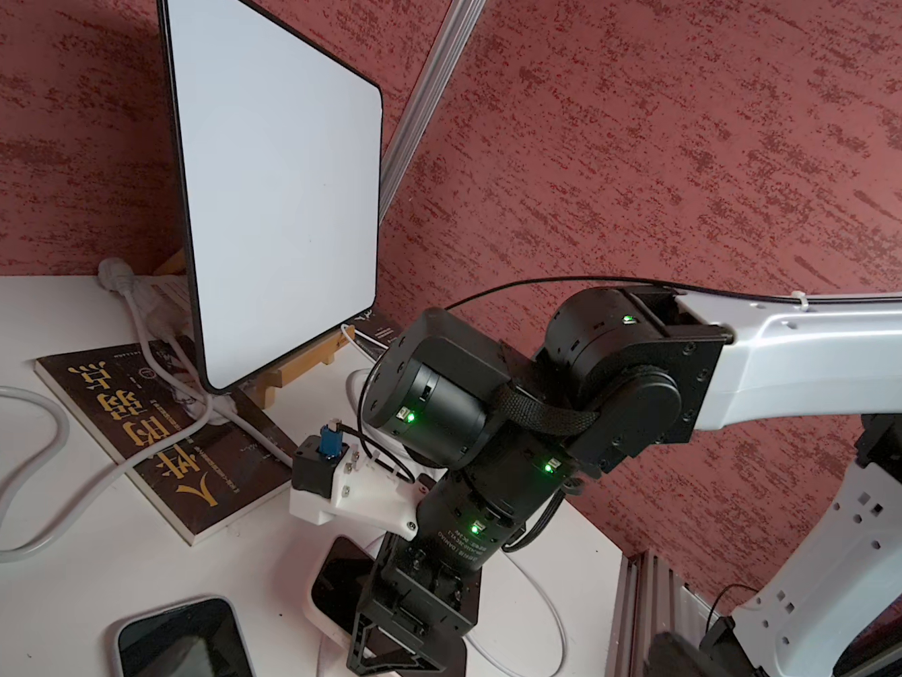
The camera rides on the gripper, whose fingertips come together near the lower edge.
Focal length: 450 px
> How far are you from the dark phone at (336, 591)? Measure from the fingertips.
Approx. 26 cm
